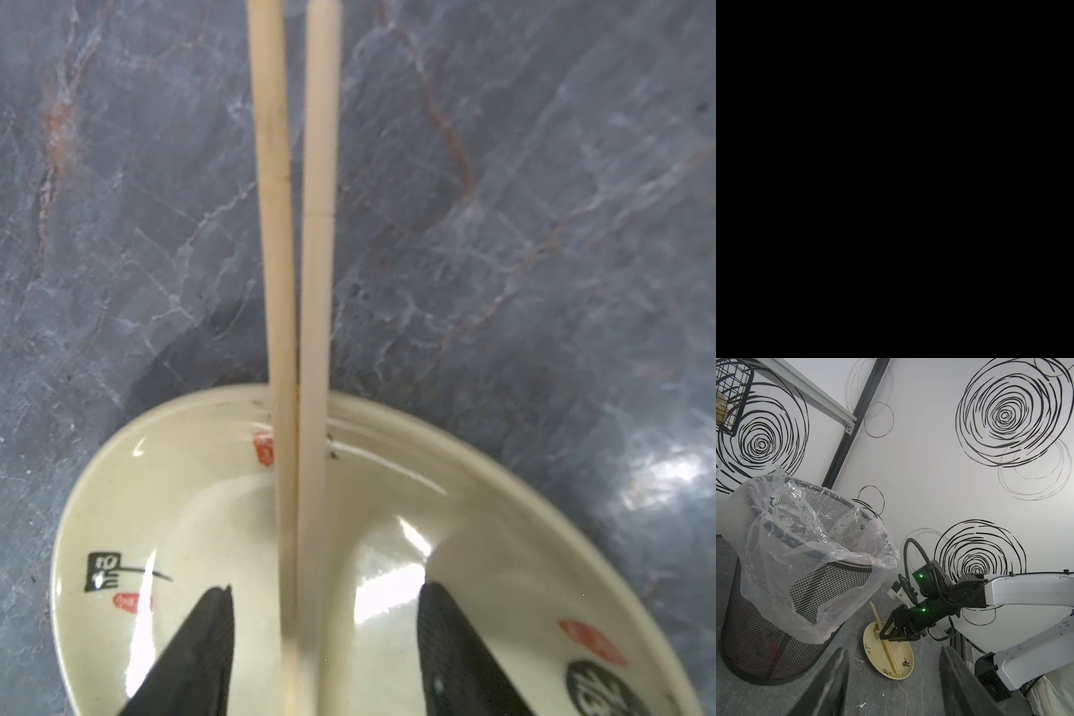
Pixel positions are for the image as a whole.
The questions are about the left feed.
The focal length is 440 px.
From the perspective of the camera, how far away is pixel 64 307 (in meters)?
0.117

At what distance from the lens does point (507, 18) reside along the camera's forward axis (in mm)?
76

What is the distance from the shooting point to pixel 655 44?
2.82 inches

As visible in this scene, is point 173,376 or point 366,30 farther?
point 173,376

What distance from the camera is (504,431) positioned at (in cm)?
8.9

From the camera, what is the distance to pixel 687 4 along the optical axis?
70 mm

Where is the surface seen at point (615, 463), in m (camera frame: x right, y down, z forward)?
(0.047, 0.018, 0.085)

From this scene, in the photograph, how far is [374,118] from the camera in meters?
0.085

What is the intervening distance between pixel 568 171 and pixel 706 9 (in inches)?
1.01

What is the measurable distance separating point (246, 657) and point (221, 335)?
8.1 centimetres

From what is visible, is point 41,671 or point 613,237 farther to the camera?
point 41,671

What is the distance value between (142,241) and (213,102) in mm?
36

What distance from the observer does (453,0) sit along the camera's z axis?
7.8 centimetres

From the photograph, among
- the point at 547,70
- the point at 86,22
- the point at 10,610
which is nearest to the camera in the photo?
the point at 547,70

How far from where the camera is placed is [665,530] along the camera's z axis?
0.085 m

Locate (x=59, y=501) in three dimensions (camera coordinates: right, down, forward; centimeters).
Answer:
(-9.6, 4.3, 13.3)

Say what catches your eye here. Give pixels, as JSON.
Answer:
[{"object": "bare chopsticks", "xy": [299, 374]}]

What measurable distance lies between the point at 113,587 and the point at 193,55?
12.8cm
